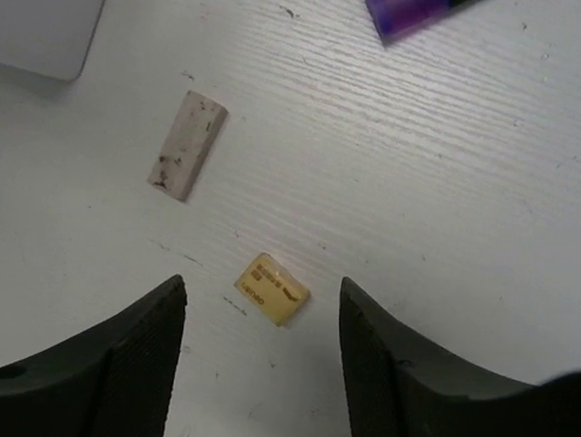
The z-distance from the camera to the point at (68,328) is 11.2 in.
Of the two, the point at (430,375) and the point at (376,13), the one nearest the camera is the point at (430,375).
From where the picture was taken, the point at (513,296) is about 8.9 in away.
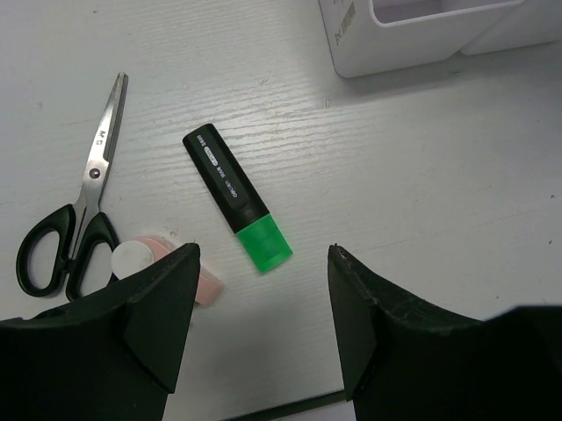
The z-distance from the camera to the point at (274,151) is 9.6 in.
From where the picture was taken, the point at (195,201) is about 9.4 in away.
